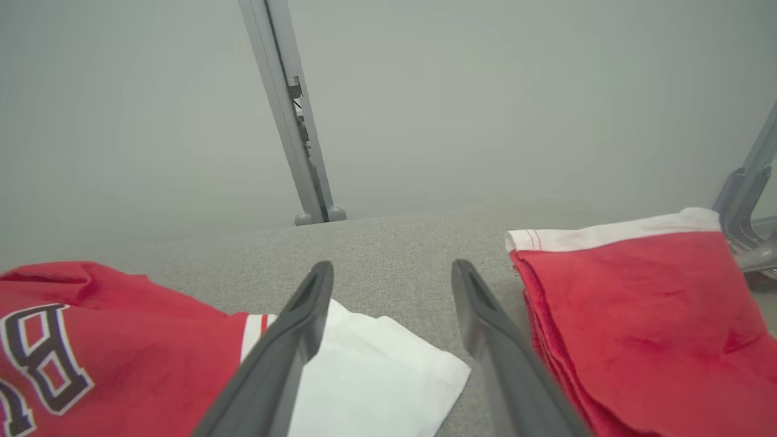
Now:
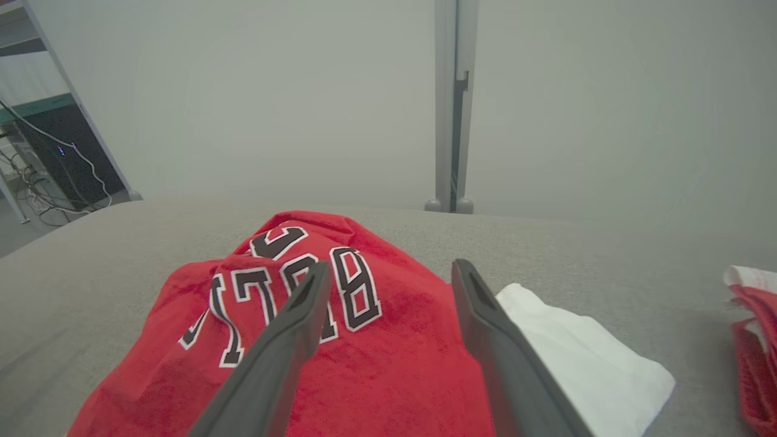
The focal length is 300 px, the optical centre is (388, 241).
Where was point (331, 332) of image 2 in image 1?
[26, 425]
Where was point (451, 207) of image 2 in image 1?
[324, 218]
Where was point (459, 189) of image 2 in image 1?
[326, 199]
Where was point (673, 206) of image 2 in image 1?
[518, 181]
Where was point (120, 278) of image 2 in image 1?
out of view
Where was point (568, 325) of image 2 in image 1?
[367, 330]
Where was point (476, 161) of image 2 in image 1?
[334, 168]
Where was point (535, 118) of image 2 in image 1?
[377, 117]
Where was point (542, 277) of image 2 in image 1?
[358, 280]
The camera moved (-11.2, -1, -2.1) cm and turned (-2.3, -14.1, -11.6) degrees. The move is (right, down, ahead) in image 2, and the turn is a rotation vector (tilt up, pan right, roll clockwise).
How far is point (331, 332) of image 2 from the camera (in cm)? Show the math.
In image 1: (26, 425)
Lens distortion: too large to triangulate
Depth by eye: about 19.3 cm
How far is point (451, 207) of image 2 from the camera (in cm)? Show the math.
In image 1: (324, 218)
Lens distortion: small
With the camera's turn undone = (324, 218) rotated by (2.3, 14.1, 11.6) degrees = (405, 202)
Disparity in x = 405 - 451 = -46 px
Pixels from centre = 405 - 388 = 17 px
Depth = (focal length * move right - pixels from centre * move ahead) / disparity = (300 * (-11.2) - 17 * (-2.1)) / (-46) = (-3360 - (-35.7)) / (-46) = -3324.3 / (-46) = 72.3 cm
